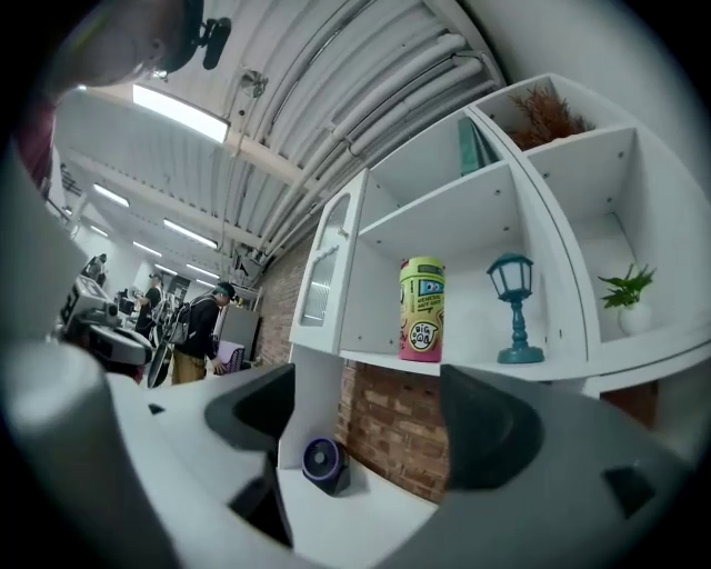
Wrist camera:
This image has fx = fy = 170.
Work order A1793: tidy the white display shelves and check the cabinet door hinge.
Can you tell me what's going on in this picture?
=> A gripper's jaws reach toward a white shelving unit holding a colorful canister, a teal lantern-style ornament and some plants, while people stand among equipment in a large room behind.
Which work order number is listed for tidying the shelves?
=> A1793
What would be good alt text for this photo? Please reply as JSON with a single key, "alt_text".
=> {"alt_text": "Fisheye view past a gripper's jaws of a white cabinet with decorative items against a brick wall, with people in the background"}
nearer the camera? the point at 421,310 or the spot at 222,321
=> the point at 421,310
